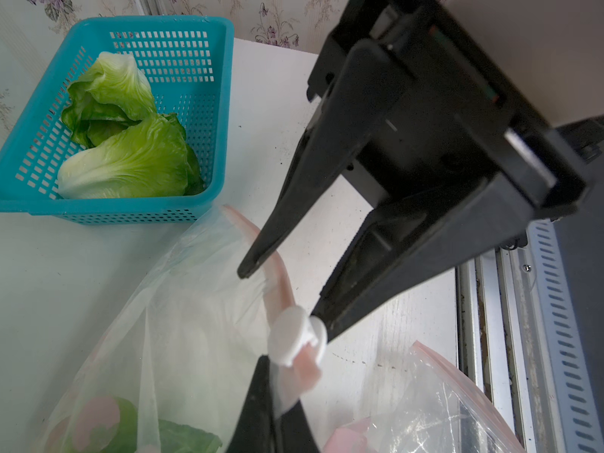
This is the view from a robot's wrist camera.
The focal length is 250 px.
From where the picture was taken, the point at (163, 36) is about 0.41 meters away.
From the viewpoint of this photo, the point at (47, 177) is 0.30 meters away.
Along the camera's viewing axis, the point at (321, 427) is 0.28 meters out.
The camera sees the point at (269, 56) at a depth of 0.55 meters.
The distance separating the point at (269, 56) and the point at (52, 85) is roughly 0.40 meters.
The picture puts the point at (452, 317) at a depth of 0.35 meters.
From the lens, the point at (247, 147) is about 0.43 meters away.
